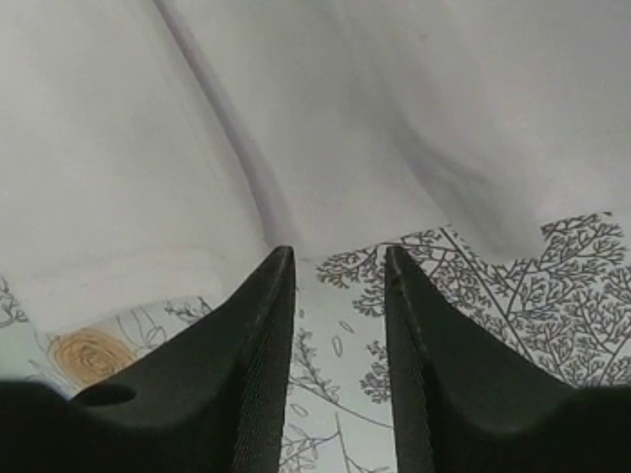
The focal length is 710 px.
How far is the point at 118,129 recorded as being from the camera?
19.6 cm

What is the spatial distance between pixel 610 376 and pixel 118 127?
0.156 metres

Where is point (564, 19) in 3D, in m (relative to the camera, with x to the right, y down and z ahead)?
(0.053, -0.046, 0.144)

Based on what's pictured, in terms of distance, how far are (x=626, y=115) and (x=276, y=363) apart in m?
0.097

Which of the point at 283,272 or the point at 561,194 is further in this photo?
the point at 561,194

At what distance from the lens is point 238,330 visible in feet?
0.322

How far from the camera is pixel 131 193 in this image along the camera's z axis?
0.691 ft

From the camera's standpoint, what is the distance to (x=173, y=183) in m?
0.204

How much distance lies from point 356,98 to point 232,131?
0.036 meters

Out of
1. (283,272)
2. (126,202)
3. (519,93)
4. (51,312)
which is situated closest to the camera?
(283,272)

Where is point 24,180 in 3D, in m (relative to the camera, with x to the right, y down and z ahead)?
(-0.088, -0.017, 0.219)

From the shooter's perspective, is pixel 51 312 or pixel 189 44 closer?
pixel 189 44

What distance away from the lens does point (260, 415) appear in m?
0.096

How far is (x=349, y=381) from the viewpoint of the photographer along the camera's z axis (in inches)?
9.40

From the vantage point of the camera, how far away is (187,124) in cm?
18.9

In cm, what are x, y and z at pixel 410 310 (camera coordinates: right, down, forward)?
(1.4, 1.1, 10.4)

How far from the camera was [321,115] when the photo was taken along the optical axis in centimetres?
17.6

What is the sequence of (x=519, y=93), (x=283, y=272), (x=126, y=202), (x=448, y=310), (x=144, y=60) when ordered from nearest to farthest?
(x=448, y=310) → (x=283, y=272) → (x=519, y=93) → (x=144, y=60) → (x=126, y=202)

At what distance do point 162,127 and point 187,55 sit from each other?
25 millimetres

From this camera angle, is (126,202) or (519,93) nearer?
(519,93)

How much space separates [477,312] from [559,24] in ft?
0.291

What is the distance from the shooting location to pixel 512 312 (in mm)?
201

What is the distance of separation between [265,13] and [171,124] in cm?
4.4
